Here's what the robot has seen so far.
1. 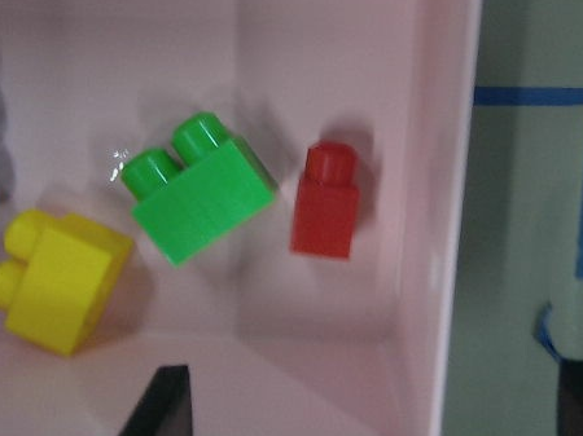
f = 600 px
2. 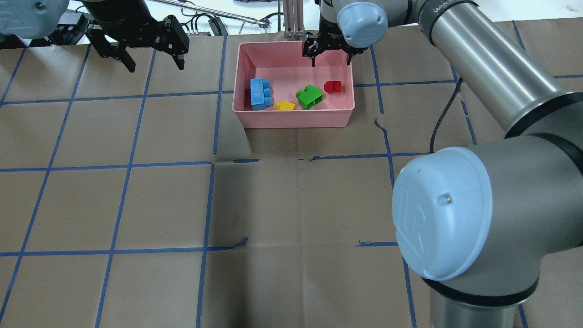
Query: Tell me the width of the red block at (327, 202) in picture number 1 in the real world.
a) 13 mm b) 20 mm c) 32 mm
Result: c
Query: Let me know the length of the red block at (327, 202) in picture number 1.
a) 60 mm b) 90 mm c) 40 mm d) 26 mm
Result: a
